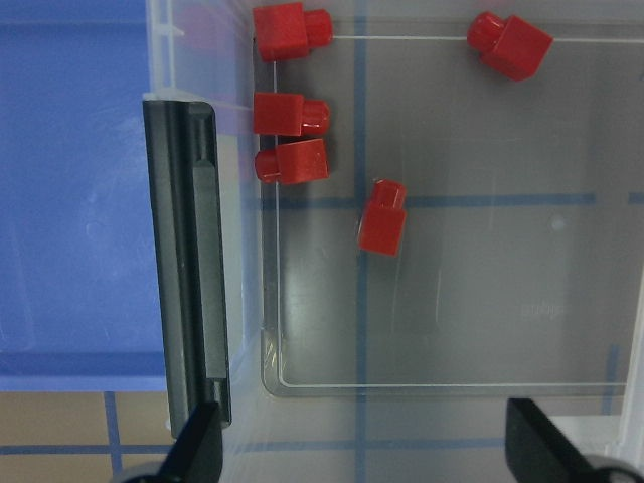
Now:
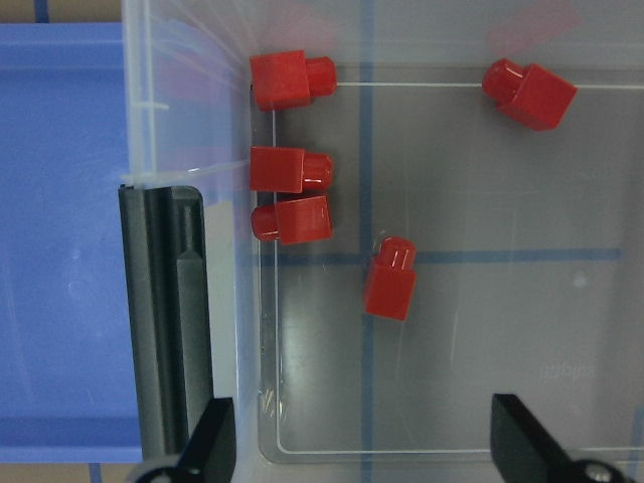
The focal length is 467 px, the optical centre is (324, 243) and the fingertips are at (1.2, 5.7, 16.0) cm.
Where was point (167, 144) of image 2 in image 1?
[184, 67]
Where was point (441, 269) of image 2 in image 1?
[429, 212]
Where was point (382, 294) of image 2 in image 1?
[375, 231]
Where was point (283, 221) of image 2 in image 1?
[284, 162]
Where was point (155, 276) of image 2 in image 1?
[174, 178]
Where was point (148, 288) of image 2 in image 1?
[168, 188]
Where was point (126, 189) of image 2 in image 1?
[149, 101]
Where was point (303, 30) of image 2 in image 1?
out of view
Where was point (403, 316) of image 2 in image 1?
[394, 251]
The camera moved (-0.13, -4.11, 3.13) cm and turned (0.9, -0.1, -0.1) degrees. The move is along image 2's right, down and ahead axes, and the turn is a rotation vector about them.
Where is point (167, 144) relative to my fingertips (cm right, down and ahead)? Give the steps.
Same point in image 1: (184, 67)
Lens distortion: small
Corrected for the turn = (184, 67) rotated by (-0.9, 0.1, 0.1) degrees = (186, 75)
Shift in y = 75 - 144 = -69 px
Pixels from centre = 75 - 243 = -168 px
Depth = (focal length × move down - pixels from centre × move ahead) / shift = (467 × (-4.11) - (-168) × 3.13) / (-69) = (-1919.37 - (-525.84)) / (-69) = -1393.53 / (-69) = 20.2 cm
Right of the camera = (x - centre x) × depth / focal length = (167 - 324) × 20.2 / 467 = -6.8 cm
Down from the camera = (y - centre y) × depth / focal length = (144 - 243) × 20.2 / 467 = -4.3 cm
From the fingertips = (right, down, depth) - fingertips = (-6.8, -4.3, 20.2) - (1.2, 5.7, 16.0) = (-8.0, -10.0, 4.2) cm
Between the fingers? no
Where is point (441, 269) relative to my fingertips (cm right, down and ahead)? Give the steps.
Same point in image 1: (429, 212)
Lens distortion: small
Corrected for the turn = (429, 212) rotated by (-0.9, 0.1, 0.1) degrees = (430, 220)
Shift in y = 220 - 269 = -49 px
Pixels from centre = 220 - 243 = -23 px
Depth = (focal length × move down - pixels from centre × move ahead) / shift = (467 × (-4.11) - (-23) × 3.13) / (-49) = (-1919.37 - (-71.99)) / (-49) = -1847.38 / (-49) = 37.7 cm
Right of the camera = (x - centre x) × depth / focal length = (441 - 324) × 37.7 / 467 = 9.4 cm
Down from the camera = (y - centre y) × depth / focal length = (269 - 243) × 37.7 / 467 = 2.1 cm
From the fingertips = (right, down, depth) - fingertips = (9.4, 2.1, 37.7) - (1.2, 5.7, 16.0) = (8.2, -3.6, 21.7) cm
Between the fingers? no
